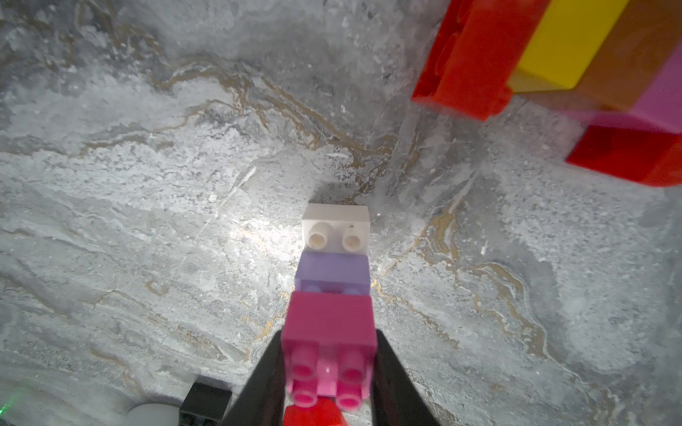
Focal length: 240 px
the spot at pixel (322, 43) distance to camera (m): 0.101
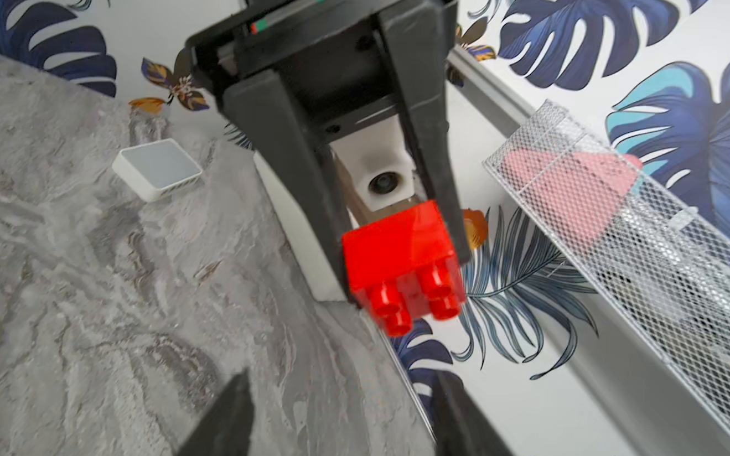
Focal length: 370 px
the spot at pixel (728, 376) distance to camera (m): 0.345
